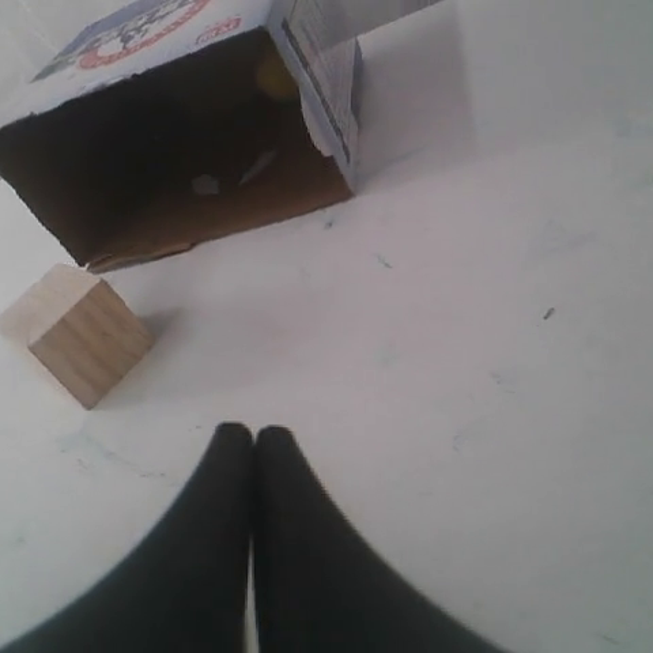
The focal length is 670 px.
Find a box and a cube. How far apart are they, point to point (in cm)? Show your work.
Box: at (188, 123), depth ≈ 67.3 cm
Cube: at (75, 325), depth ≈ 39.4 cm
Offset in the image plane ≈ 19.6 cm
Depth offset = 67.3 - 39.4 = 27.9 cm
Total distance = sqrt(offset in the image plane^2 + depth offset^2) = sqrt(19.6^2 + 27.9^2) = 34.1 cm
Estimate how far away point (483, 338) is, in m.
0.323
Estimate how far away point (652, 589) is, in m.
0.218
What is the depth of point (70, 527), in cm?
34.8
